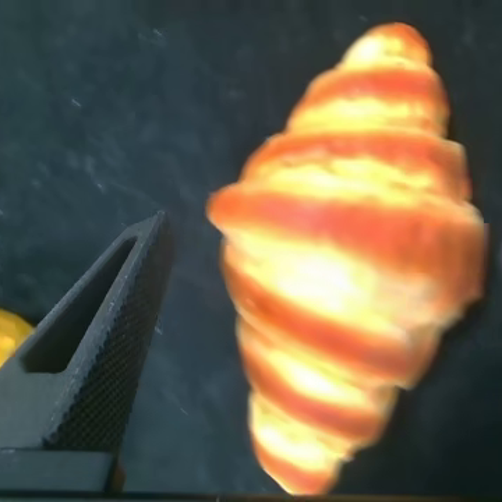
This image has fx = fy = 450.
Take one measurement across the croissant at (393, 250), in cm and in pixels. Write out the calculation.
Real size ≈ 7.5 cm
Endpoints: (226, 284), (484, 233)
Size in the image = sqrt((484 - 226)^2 + (284 - 233)^2) = 263 px
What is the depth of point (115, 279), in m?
0.096
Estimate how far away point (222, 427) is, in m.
0.166
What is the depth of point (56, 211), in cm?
16.1
